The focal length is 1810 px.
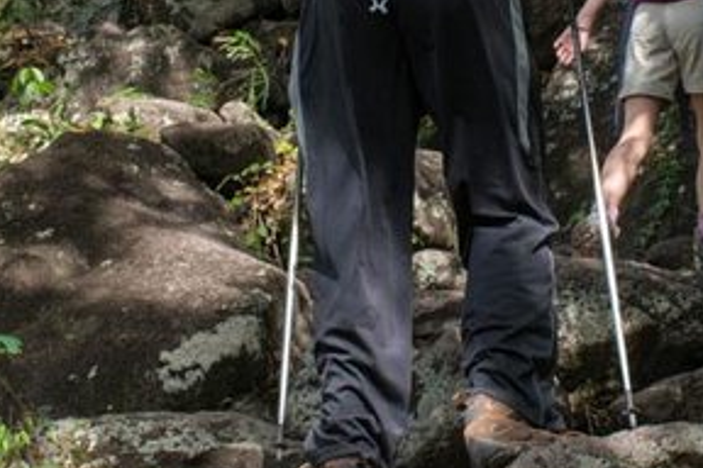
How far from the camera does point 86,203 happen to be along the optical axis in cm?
715

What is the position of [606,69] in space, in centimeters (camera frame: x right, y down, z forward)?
(143, -92, 1012)

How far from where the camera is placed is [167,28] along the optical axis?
38.1 feet

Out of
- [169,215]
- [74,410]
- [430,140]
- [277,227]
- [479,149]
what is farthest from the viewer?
[430,140]

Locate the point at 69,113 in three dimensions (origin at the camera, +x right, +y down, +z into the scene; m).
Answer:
(-1.67, -0.72, 10.74)

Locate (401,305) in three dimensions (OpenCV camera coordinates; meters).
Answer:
(0.13, 0.19, 4.69)

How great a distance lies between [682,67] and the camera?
8183 millimetres

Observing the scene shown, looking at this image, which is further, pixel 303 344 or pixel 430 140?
pixel 430 140

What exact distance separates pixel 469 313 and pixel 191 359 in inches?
61.1

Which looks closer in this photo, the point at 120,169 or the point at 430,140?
the point at 120,169

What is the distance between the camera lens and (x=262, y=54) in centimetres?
1143

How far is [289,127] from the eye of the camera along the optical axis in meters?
10.6

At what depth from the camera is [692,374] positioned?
243 inches

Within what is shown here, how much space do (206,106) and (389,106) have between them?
20.6 feet

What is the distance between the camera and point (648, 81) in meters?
8.22

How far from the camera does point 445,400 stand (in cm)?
583

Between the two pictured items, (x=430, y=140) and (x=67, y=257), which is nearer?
(x=67, y=257)

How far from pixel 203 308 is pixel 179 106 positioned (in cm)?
407

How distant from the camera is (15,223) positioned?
22.9 feet

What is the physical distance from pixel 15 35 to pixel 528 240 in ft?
24.0

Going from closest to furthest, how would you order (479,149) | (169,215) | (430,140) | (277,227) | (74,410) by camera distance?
1. (479,149)
2. (74,410)
3. (169,215)
4. (277,227)
5. (430,140)

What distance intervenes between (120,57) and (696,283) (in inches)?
208

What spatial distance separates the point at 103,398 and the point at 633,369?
1859 millimetres
